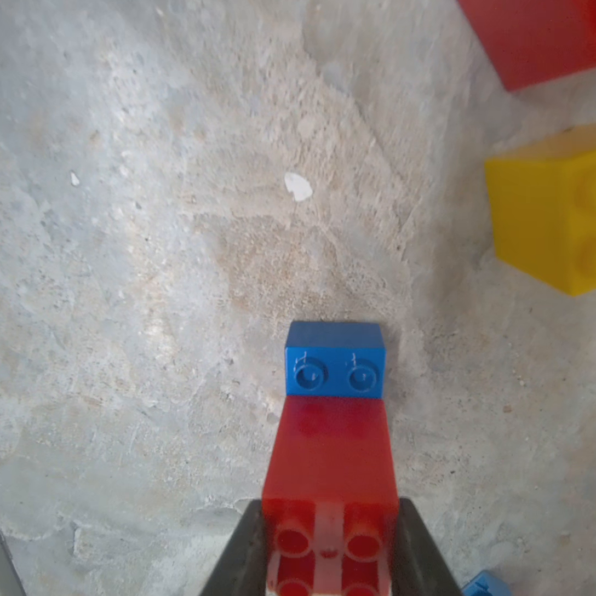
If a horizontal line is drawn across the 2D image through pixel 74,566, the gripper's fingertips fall above it.
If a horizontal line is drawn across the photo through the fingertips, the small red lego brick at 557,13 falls above it.
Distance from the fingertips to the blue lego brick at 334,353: 4.1 centimetres.
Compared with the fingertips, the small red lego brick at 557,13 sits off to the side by 4.8 centimetres to the right.
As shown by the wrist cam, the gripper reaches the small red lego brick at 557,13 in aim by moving up.
